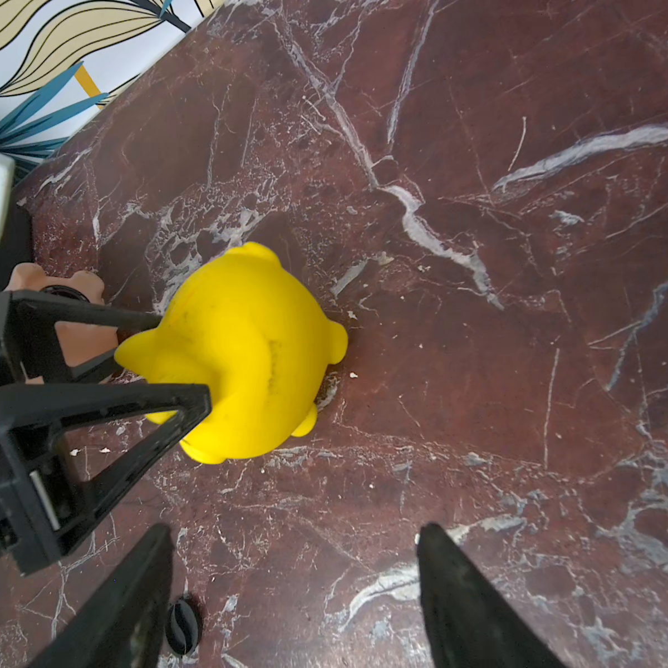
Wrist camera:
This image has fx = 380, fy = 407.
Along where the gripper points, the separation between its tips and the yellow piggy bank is 0.110 metres.
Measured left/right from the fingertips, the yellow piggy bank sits 0.024 metres left.
